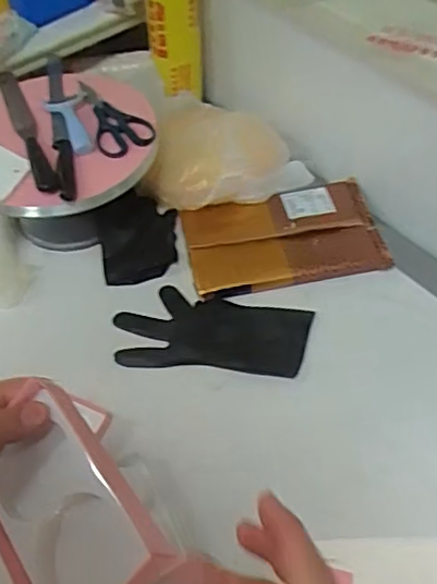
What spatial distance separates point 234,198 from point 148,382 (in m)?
0.310

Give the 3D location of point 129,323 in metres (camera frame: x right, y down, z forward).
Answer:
(-0.120, 0.042, 0.856)

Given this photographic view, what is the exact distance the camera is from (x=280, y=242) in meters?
0.902

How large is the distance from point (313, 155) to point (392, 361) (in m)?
0.432

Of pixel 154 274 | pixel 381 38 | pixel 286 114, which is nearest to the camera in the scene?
pixel 381 38

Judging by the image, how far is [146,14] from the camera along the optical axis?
1052 mm

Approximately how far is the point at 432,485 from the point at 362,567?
0.138 meters

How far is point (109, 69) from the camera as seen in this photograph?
3.910ft

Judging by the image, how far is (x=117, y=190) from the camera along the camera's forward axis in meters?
0.832

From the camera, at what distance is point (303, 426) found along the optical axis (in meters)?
0.760

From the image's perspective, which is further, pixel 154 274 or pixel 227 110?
pixel 227 110

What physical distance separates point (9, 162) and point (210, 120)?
1.149 ft

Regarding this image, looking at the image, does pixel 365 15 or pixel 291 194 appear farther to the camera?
pixel 291 194

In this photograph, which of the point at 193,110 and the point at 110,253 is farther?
the point at 193,110

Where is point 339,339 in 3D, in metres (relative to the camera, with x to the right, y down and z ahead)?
(0.157, 0.062, 0.833)

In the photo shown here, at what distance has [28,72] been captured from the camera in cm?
104.4

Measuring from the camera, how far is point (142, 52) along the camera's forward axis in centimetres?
116.8

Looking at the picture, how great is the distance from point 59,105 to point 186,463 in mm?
525

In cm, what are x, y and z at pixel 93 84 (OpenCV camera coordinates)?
(-19.0, -31.4, 98.7)

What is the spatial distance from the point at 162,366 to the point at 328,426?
0.220 meters

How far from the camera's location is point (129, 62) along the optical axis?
121.1cm

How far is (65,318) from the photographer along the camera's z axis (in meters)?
0.881

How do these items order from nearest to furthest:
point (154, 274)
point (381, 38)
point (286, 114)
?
point (381, 38) < point (154, 274) < point (286, 114)
